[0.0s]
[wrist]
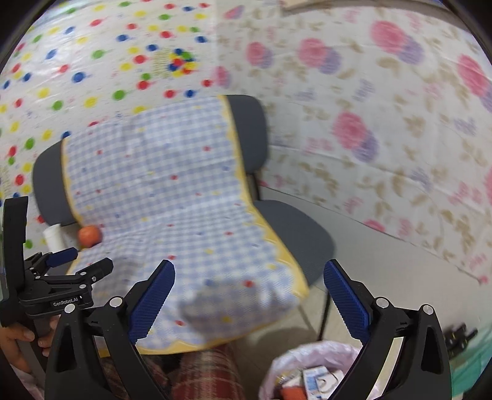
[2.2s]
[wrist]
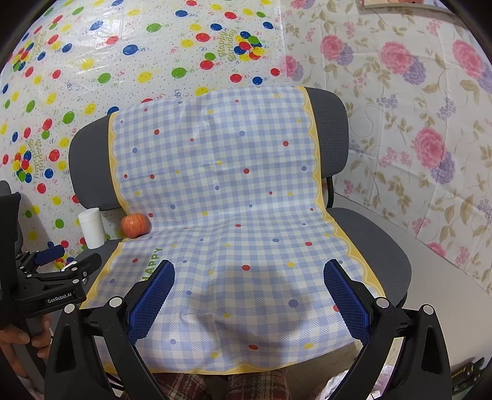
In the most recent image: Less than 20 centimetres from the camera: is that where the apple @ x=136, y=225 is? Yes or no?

No

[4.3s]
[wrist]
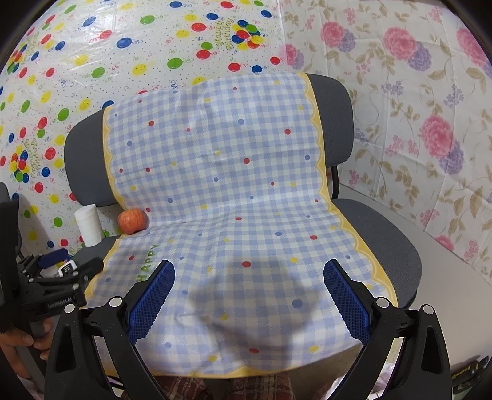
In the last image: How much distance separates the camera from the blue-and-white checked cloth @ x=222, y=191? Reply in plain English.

Close to 48.8 centimetres.

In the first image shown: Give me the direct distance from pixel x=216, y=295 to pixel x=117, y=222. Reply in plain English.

About 42.8 centimetres apart.

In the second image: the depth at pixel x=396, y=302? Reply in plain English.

The camera is 23.7 centimetres from pixel x=396, y=302.

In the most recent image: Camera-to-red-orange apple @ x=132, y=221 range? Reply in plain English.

43.1 centimetres.

